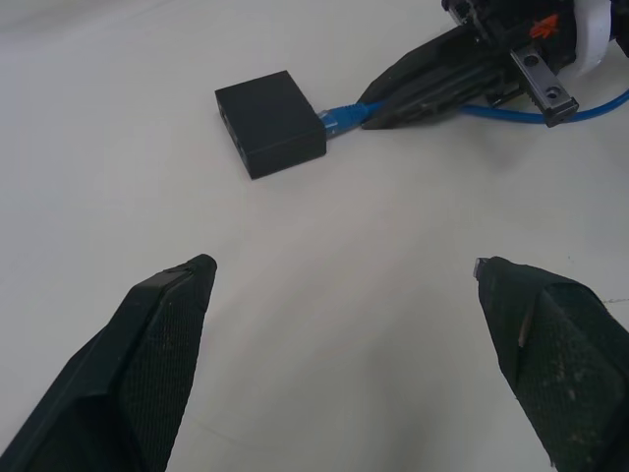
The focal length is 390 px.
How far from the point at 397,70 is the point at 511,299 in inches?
6.31

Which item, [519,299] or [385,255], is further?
[385,255]

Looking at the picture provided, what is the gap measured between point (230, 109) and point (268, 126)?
0.025m

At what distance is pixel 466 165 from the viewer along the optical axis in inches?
8.00

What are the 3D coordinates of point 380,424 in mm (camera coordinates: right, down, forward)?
(23, 66, 136)

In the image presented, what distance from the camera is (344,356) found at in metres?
0.151

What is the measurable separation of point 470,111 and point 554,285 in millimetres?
174

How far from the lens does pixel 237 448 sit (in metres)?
0.118

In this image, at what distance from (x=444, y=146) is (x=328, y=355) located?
0.428 feet

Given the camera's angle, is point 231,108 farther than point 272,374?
Yes

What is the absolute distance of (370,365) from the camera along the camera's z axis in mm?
148

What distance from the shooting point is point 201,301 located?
0.093 m

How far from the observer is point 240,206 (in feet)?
0.639

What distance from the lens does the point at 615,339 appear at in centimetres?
6.0

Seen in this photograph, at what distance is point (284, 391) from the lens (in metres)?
0.139

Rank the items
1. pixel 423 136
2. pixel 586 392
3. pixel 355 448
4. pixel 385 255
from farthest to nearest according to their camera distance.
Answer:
pixel 423 136 > pixel 385 255 > pixel 355 448 > pixel 586 392

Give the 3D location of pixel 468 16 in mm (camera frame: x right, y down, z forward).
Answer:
(75, -109, 188)

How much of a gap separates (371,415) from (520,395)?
7.0 centimetres

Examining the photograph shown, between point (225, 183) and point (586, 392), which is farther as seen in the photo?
point (225, 183)

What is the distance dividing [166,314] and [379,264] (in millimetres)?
116

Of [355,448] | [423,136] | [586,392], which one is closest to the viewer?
[586,392]

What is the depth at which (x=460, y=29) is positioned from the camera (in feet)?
0.634

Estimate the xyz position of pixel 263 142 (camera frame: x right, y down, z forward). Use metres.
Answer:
(-0.025, -0.048, 0.194)
